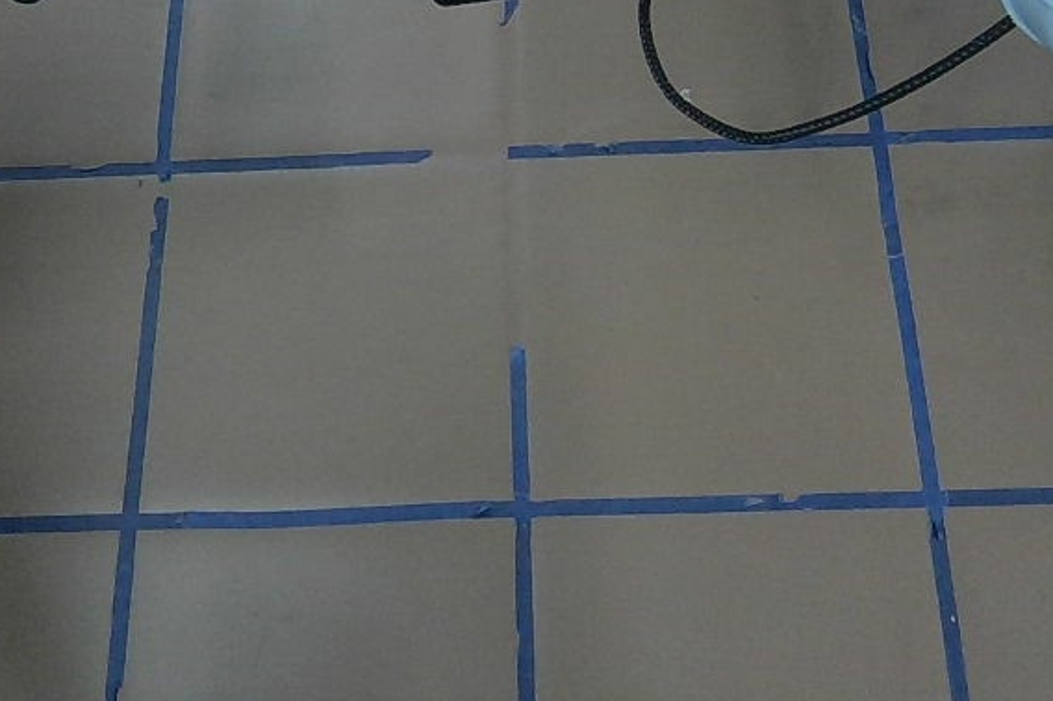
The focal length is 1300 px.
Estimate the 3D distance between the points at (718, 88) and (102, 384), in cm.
45.6
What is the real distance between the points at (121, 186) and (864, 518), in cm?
53.0
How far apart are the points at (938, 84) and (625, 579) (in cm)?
39.8
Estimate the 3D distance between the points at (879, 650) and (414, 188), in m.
0.402
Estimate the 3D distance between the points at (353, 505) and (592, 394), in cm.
16.2
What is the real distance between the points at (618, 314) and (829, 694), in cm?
25.2
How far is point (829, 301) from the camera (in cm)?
82.9
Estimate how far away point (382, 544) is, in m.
0.778
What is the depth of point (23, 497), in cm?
80.2
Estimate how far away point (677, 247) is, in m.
0.847
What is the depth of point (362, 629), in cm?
76.2
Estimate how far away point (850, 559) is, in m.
0.767
